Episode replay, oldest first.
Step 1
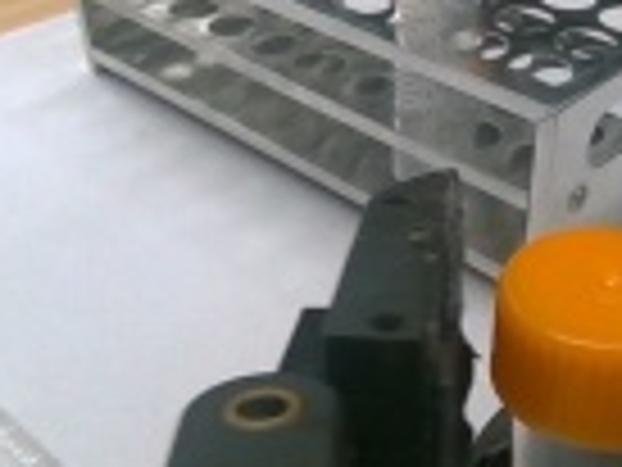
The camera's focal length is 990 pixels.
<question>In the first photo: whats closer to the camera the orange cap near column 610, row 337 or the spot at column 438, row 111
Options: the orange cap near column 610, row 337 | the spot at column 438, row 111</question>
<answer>the orange cap near column 610, row 337</answer>
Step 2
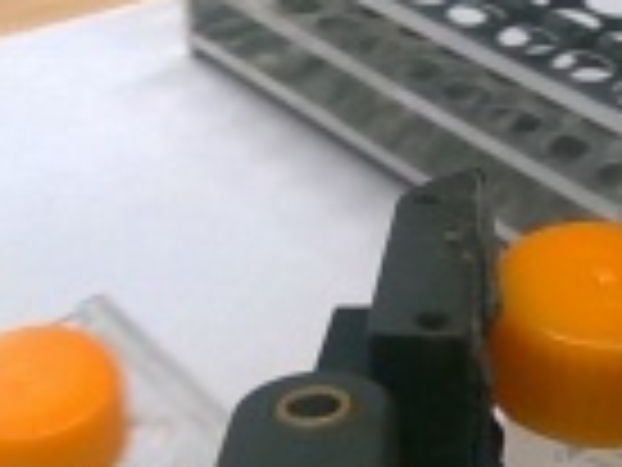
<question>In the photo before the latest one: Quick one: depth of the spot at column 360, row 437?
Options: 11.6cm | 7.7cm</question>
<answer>7.7cm</answer>
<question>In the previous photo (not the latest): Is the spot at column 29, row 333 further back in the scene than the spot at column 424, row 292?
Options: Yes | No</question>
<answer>Yes</answer>
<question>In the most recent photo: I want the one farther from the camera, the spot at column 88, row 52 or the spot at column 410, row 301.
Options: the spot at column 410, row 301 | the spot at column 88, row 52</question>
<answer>the spot at column 88, row 52</answer>
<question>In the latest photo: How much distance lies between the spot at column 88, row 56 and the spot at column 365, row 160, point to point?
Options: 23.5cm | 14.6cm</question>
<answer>14.6cm</answer>
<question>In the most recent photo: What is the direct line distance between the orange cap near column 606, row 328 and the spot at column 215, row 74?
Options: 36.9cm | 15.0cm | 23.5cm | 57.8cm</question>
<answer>36.9cm</answer>
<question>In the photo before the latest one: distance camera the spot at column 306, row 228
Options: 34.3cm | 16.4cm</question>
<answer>34.3cm</answer>
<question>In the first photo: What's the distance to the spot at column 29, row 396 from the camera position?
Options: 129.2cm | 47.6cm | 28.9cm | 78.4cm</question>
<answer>28.9cm</answer>
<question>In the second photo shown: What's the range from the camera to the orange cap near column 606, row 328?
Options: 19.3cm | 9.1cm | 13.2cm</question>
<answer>9.1cm</answer>
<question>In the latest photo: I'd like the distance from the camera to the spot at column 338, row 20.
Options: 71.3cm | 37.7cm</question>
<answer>37.7cm</answer>
